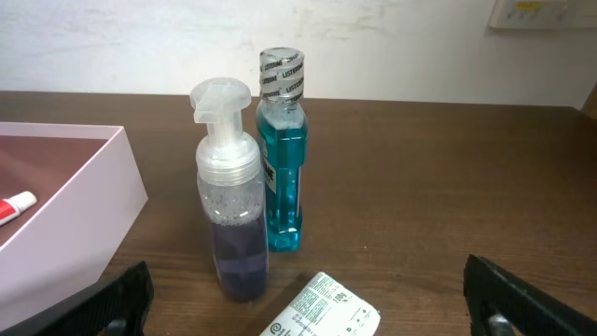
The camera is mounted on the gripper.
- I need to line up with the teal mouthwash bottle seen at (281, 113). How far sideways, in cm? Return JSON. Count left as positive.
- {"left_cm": 1.1}
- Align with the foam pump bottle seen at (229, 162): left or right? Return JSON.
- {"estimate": "left"}
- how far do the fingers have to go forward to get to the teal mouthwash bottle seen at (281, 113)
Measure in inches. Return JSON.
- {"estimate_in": 5.5}
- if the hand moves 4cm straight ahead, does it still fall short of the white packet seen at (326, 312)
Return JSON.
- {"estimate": true}
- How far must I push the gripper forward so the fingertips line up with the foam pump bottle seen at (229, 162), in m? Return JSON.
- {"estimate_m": 0.094}
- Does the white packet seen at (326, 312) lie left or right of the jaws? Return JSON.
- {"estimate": "right"}
